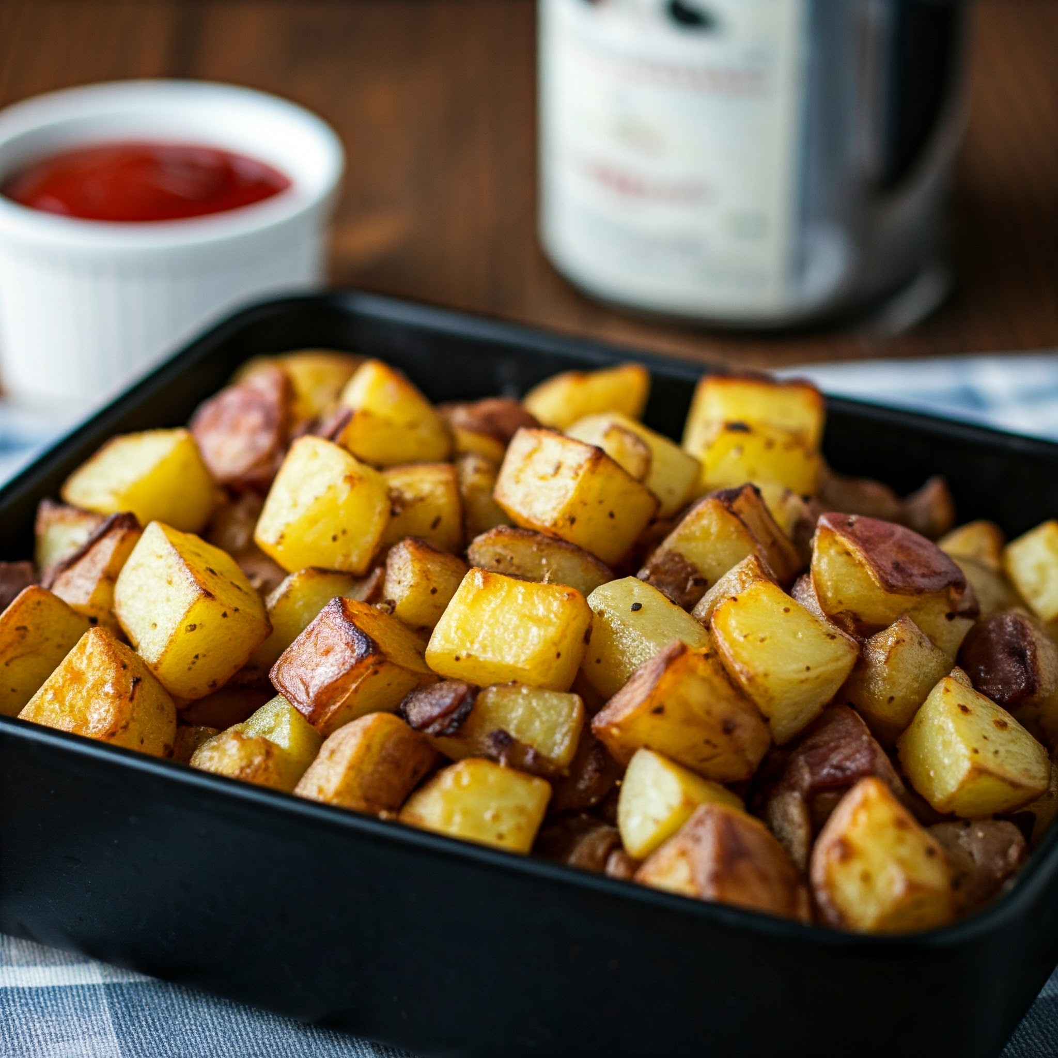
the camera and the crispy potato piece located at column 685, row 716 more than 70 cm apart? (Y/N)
N

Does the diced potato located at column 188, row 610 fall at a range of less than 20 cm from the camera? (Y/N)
N

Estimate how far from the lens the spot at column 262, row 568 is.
~44 cm

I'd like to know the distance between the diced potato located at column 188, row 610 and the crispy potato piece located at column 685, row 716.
~9 cm

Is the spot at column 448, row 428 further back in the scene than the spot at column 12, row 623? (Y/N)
Y

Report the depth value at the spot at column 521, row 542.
~42 cm

